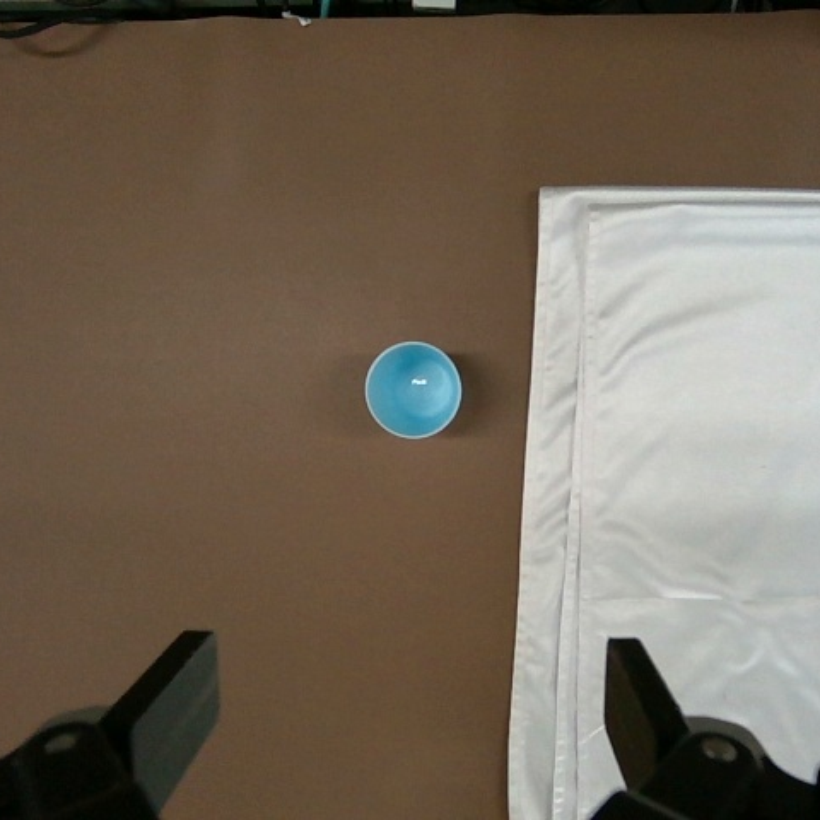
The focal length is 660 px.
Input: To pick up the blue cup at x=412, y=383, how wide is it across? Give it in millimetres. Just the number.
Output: 81
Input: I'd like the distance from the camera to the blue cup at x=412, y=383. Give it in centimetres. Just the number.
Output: 60.4
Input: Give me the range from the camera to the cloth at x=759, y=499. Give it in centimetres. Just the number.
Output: 59.0
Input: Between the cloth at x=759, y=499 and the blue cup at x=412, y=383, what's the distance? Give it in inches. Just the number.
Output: 12.9
